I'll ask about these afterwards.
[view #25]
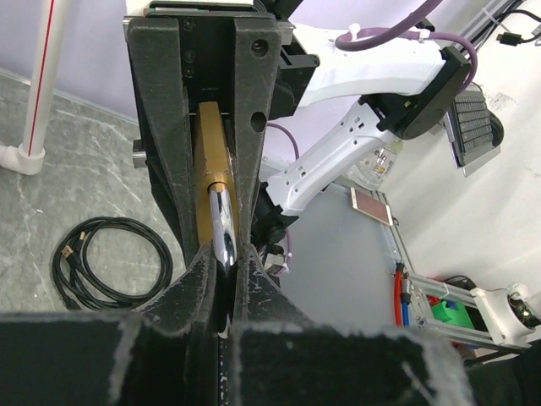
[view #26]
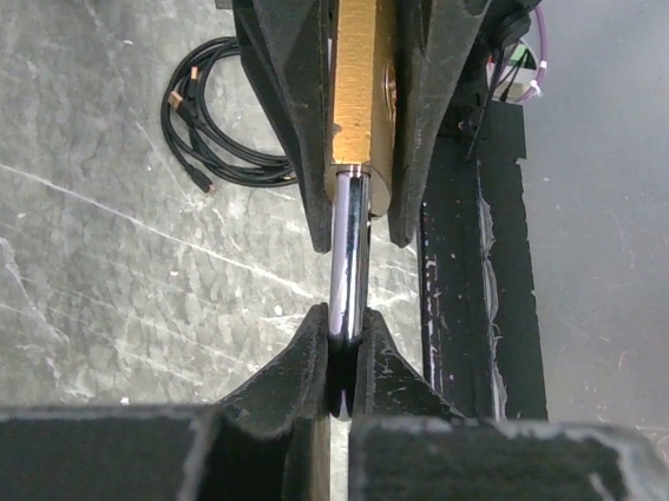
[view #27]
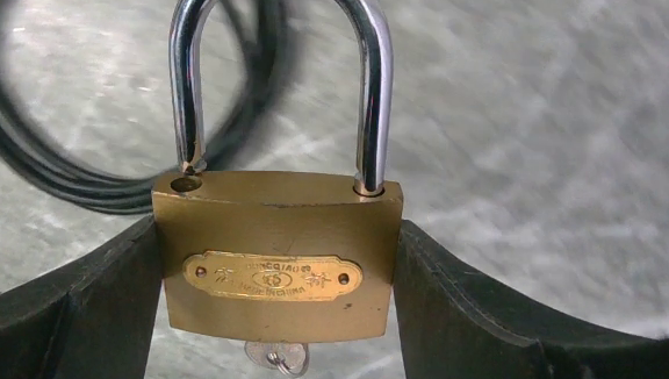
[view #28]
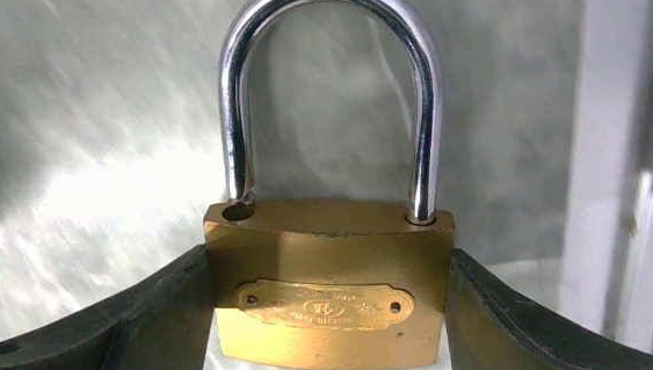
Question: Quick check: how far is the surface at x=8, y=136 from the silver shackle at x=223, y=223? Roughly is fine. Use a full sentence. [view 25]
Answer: The segment joining the surface at x=8, y=136 and the silver shackle at x=223, y=223 has a length of 58 centimeters.

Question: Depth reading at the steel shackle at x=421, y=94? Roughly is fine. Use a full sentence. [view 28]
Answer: The picture puts the steel shackle at x=421, y=94 at a depth of 12 centimeters.

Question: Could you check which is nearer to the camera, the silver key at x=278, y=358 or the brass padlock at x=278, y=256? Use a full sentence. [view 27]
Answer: Measured from the camera, the closer of the silver key at x=278, y=358 and the brass padlock at x=278, y=256 is the brass padlock.

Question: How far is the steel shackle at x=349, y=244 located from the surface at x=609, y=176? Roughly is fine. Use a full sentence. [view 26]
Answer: distance from the steel shackle at x=349, y=244 to the surface at x=609, y=176 is roughly 55 centimeters

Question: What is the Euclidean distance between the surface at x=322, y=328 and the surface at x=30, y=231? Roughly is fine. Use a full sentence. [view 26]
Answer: The actual distance between the surface at x=322, y=328 and the surface at x=30, y=231 is close to 41 centimeters.

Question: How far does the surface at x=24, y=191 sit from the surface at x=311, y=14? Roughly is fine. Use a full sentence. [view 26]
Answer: In the real scene, the surface at x=311, y=14 and the surface at x=24, y=191 are separated by 41 centimeters, point to point.

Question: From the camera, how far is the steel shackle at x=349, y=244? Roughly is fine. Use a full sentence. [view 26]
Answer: The distance from the camera to the steel shackle at x=349, y=244 is 12 centimeters.

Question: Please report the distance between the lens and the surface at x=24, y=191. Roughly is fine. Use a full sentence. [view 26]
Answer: Relative to the camera, the surface at x=24, y=191 sits at a depth of 45 centimeters.

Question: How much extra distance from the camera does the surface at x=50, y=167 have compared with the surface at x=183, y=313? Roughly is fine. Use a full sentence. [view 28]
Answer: The surface at x=50, y=167 is farther from the camera than the surface at x=183, y=313 by 4 centimeters.

